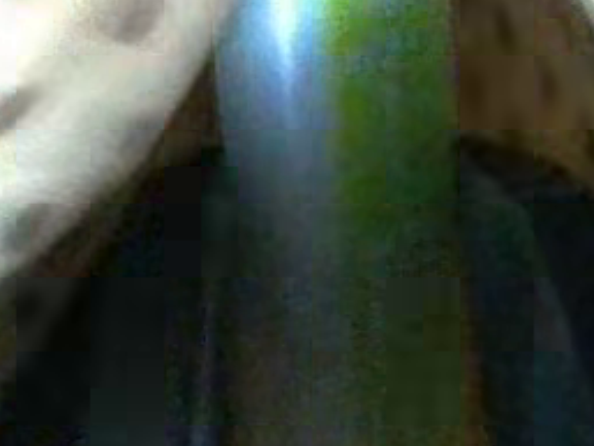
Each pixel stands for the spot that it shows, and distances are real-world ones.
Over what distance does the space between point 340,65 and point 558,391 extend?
1.35 inches

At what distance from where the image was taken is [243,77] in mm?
86

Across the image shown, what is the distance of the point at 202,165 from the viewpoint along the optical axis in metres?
0.084

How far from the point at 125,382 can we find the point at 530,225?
34mm

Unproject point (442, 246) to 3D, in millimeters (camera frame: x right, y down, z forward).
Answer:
(15, 2, 93)

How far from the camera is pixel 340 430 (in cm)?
9.4

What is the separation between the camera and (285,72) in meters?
0.084

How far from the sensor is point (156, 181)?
0.083 meters

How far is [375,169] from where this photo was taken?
0.288 feet

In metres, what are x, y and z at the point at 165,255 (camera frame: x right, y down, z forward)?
(-0.010, 0.002, 0.072)

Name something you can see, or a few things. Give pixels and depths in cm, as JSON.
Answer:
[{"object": "green marker", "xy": [350, 119], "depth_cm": 8.6}]

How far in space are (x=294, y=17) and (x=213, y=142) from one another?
1.9cm

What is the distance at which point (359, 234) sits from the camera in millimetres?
89

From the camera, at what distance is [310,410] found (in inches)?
3.67
